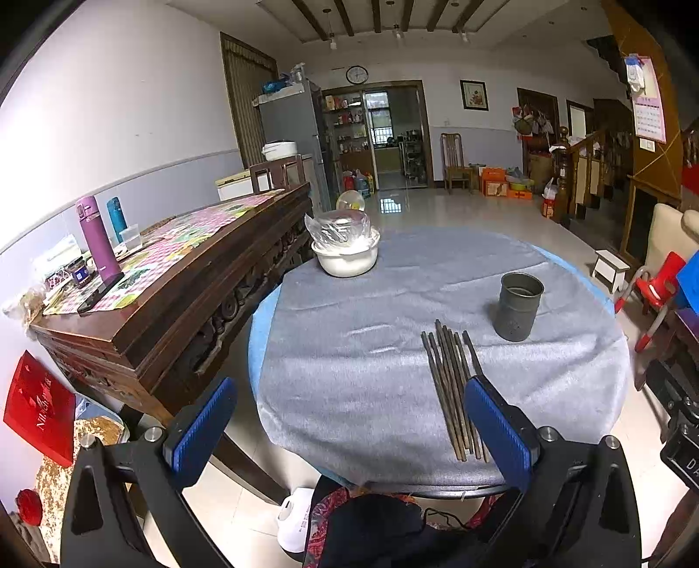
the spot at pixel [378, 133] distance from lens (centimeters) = 434.8
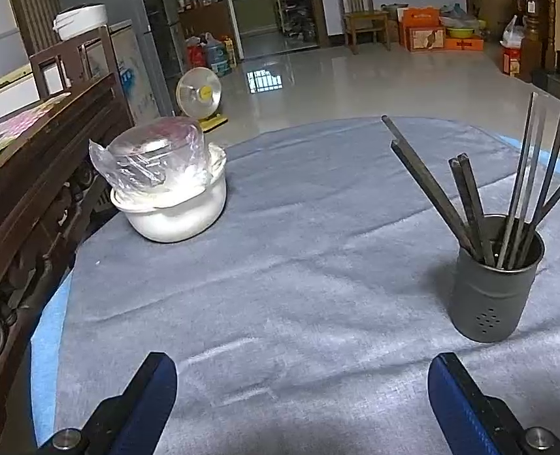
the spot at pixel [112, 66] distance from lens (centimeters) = 143.2
